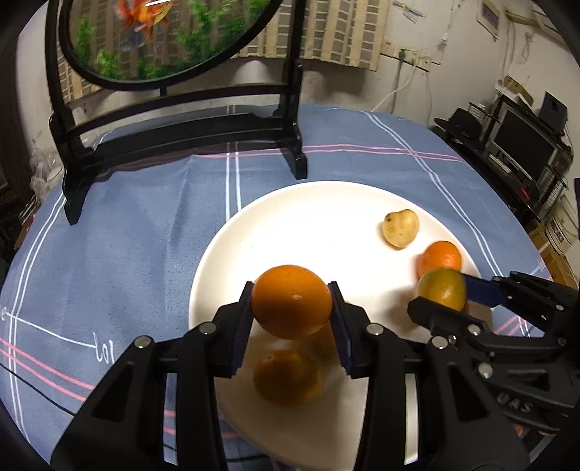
Prompt: How far does the black wooden stand at pixel column 181, row 134 lie from the point of view of this shot? Report lengths in centimeters.
Response: Its depth is about 25.8 cm.

Prompt: Pick the farther one: the large white plate at pixel column 308, row 225 or the point at column 336, row 400.
Response: The farther one is the large white plate at pixel column 308, row 225.

Prompt: Hey, which is nearer the camera, the point at column 291, row 163 or the orange at pixel column 292, row 303?
Response: The orange at pixel column 292, row 303, I think.

Prompt: what is distance of the point at column 151, row 84 to the camera
Report lengths in centimeters.
Response: 19.0 cm.

Prompt: If you measured straight from the black wooden stand at pixel column 181, row 134 to the orange at pixel column 292, row 303 with a ruler, what would you get? Report lengths in centimeters.
Response: Somewhere around 27.5 cm.

Prompt: Is the point at column 280, row 106 nearer the camera than the point at column 394, row 348 is?
Response: No.

